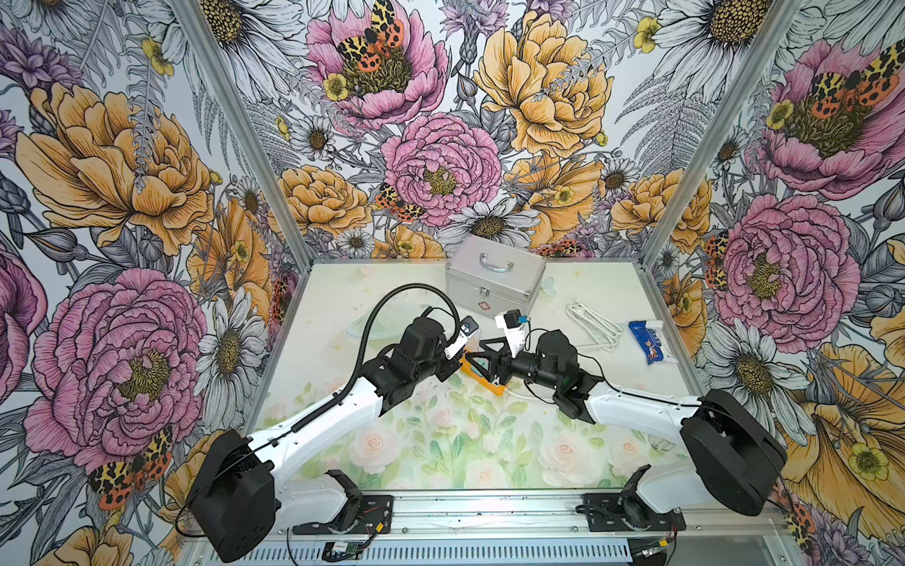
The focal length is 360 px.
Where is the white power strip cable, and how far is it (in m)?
(605, 333), 1.031 m
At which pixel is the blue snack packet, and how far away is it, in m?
(649, 340), 0.997 m
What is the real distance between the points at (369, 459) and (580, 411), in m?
0.498
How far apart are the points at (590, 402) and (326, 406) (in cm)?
42.5
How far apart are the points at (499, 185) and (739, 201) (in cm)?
59.8
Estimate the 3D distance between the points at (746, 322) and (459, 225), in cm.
80.7
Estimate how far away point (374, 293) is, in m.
1.153
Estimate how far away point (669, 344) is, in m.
1.040
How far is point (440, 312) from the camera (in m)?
0.669
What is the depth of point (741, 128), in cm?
86.0
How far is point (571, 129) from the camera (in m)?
0.930
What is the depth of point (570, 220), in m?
1.154
